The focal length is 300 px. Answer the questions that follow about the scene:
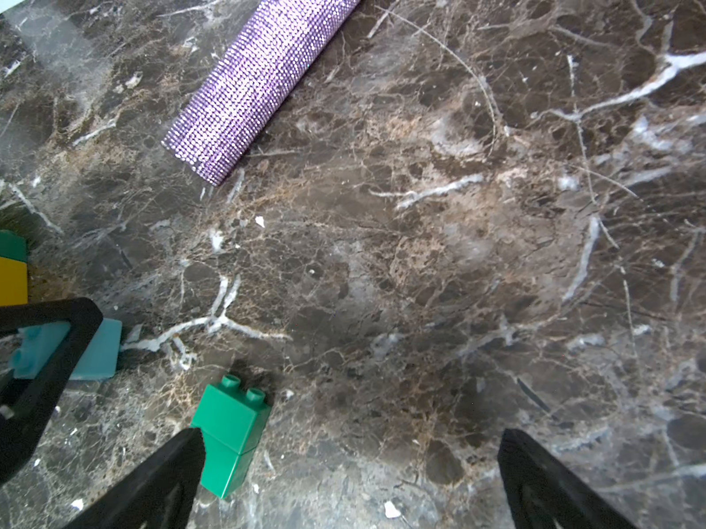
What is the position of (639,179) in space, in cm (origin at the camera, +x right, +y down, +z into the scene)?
(13.9, -3.8, 14.7)

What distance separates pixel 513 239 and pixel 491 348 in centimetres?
5.2

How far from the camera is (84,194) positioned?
0.225 m

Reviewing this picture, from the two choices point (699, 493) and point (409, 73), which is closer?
point (699, 493)

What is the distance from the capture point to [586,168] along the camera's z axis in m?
0.153

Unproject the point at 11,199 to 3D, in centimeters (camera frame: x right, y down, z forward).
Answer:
(-28.1, -4.9, 24.1)

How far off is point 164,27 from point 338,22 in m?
0.168

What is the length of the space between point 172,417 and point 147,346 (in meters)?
0.044

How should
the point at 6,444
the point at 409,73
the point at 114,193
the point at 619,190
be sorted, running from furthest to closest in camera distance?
the point at 114,193, the point at 409,73, the point at 619,190, the point at 6,444

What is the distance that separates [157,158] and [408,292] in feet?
0.665

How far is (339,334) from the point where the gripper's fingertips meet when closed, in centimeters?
6.7

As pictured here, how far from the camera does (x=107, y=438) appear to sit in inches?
6.72

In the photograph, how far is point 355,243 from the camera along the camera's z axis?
0.169m

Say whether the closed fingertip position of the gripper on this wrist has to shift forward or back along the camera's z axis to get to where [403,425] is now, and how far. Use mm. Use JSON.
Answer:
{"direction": "forward", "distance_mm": 47}

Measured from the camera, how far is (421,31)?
196 mm

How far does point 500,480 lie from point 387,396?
57 mm

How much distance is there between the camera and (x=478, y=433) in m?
0.134

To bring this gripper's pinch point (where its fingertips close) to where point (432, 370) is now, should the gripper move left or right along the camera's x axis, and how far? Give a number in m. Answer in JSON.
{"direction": "right", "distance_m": 0.039}

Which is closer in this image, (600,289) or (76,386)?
(600,289)

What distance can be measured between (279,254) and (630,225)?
0.179 meters

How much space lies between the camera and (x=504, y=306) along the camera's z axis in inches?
5.71

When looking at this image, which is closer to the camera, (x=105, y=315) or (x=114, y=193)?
(x=105, y=315)

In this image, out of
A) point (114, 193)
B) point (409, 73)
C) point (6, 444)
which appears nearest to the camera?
point (6, 444)

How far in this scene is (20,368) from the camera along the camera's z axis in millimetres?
141

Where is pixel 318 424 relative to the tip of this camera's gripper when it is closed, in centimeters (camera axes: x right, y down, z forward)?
(-1.7, 2.3, 5.5)

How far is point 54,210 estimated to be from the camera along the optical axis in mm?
227

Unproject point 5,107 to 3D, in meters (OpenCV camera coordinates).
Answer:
(-0.321, -0.135, 0.273)
